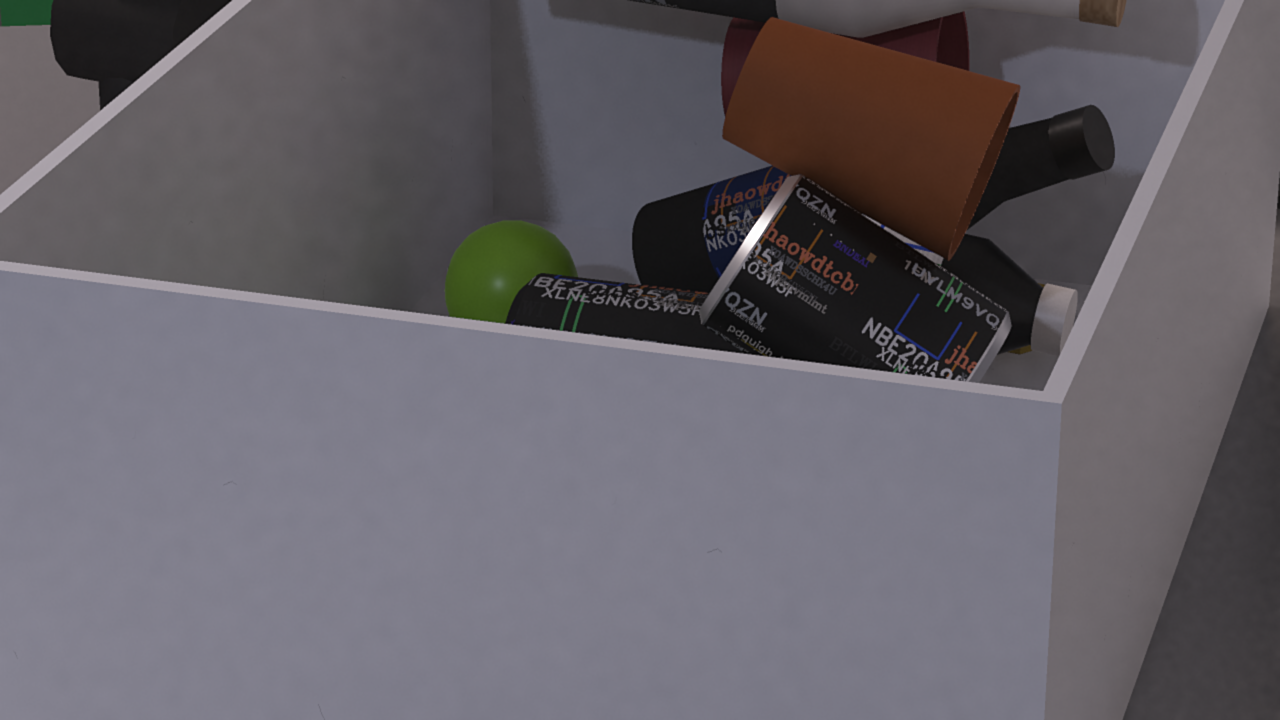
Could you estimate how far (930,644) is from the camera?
1.247 m

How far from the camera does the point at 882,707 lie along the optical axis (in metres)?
1.262

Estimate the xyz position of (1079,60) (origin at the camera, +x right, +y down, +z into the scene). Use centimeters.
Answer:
(20.9, -14.2, 178.2)

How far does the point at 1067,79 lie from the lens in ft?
5.865

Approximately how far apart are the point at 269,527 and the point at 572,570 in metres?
0.110

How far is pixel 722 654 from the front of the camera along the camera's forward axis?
127.2 cm

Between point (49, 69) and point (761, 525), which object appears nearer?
point (761, 525)

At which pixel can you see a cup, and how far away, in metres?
[873, 127], 1.519 metres

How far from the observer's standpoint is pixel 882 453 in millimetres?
1224

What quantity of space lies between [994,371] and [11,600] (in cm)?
55.6

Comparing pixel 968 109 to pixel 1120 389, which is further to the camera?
pixel 968 109

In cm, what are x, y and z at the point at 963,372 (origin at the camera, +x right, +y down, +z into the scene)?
(13.0, 0.5, 150.3)

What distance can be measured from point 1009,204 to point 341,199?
343mm

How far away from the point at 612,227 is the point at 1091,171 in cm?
31.4

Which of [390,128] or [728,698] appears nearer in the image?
[728,698]

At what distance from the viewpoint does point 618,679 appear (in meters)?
1.288

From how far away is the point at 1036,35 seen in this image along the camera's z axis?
1783 millimetres

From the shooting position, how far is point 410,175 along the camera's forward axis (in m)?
1.772
